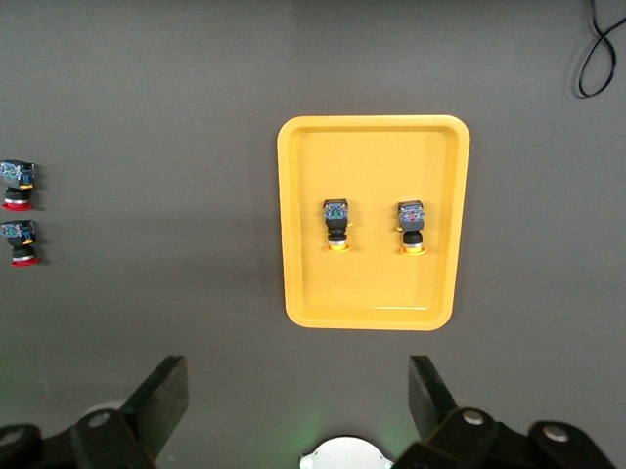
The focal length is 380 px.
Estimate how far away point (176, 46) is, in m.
0.534
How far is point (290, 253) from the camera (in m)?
0.589
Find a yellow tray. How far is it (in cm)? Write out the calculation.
Pixel: (377, 161)
Opposite edges: (373, 116), (373, 328)
Apparent size = 328 - 116 = 212 px
Real size ~ 33.3 cm
Distance = focal length * real size / apparent size = 380 * 33.3 / 212 = 59.7 cm
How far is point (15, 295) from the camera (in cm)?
69.1
